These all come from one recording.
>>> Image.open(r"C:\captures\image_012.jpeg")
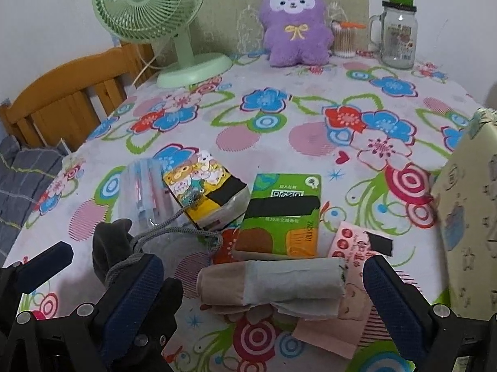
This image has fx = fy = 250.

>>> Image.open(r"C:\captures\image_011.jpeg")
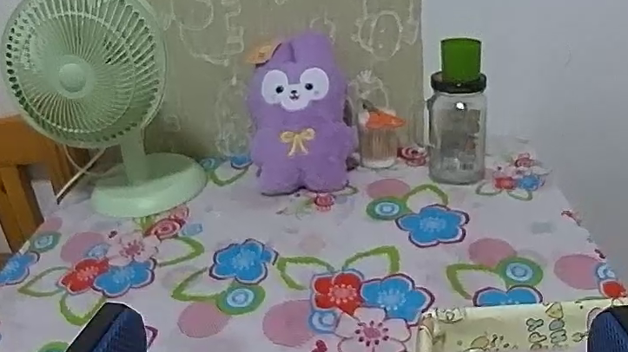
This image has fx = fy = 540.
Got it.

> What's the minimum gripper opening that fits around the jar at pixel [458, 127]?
Around 75 millimeters, I'd say.
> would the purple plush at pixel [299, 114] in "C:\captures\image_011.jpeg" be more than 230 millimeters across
no
